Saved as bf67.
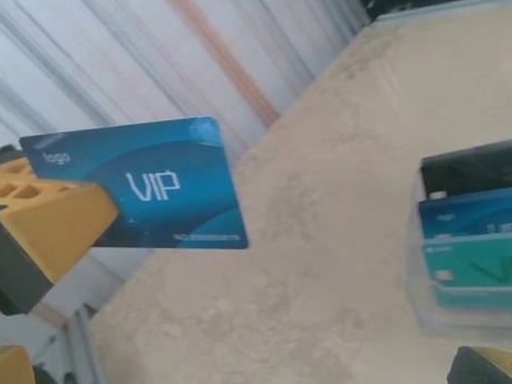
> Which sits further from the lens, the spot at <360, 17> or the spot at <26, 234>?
the spot at <360, 17>
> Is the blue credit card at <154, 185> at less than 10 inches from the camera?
yes
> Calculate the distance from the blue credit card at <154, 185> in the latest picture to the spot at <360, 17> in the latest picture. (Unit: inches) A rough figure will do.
31 inches
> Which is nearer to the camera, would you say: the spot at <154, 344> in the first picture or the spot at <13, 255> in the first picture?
the spot at <13, 255> in the first picture
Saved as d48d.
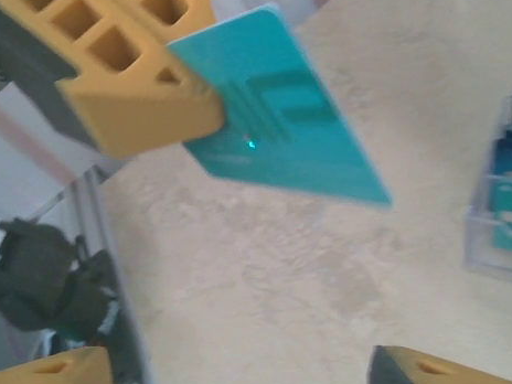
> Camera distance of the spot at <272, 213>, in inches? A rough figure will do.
18 inches
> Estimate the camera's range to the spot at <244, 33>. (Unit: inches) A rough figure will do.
3 inches
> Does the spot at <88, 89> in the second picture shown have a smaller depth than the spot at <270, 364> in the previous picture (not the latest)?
yes
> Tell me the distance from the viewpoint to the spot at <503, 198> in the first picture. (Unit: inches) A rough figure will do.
12 inches
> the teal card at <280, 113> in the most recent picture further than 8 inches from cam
no
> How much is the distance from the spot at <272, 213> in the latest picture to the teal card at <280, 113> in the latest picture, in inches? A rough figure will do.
14 inches
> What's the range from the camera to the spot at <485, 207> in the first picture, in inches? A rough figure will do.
12 inches
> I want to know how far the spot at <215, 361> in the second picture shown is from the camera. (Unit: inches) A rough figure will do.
15 inches
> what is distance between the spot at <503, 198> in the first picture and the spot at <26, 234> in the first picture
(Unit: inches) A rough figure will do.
12 inches
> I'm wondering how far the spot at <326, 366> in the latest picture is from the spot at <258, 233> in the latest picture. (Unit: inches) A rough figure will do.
6 inches
